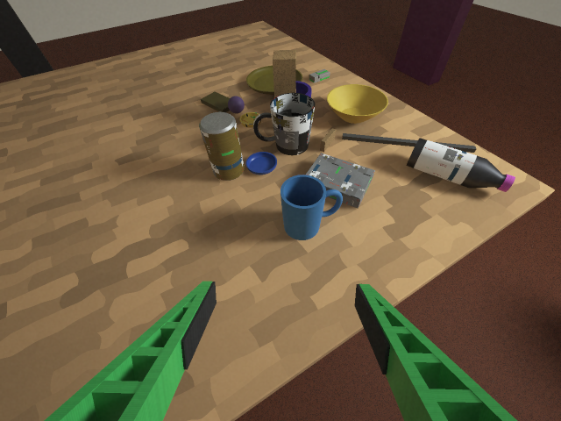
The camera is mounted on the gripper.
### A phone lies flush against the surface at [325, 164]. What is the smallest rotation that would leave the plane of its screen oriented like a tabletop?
0 deg

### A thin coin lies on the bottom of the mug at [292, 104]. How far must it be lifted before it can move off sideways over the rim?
10.0 cm

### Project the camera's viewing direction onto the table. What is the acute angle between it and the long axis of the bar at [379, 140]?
75 deg

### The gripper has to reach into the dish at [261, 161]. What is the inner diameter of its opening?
6.1 cm

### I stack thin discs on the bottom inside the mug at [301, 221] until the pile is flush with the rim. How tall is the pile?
8.7 cm

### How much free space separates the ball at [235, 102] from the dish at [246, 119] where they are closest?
1.4 cm

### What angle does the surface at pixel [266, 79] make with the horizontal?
1 deg

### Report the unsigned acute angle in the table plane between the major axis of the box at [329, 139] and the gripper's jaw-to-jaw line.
59 deg

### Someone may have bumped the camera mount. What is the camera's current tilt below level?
51 deg

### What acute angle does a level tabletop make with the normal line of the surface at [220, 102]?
89 deg

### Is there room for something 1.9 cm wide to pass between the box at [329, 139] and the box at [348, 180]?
yes

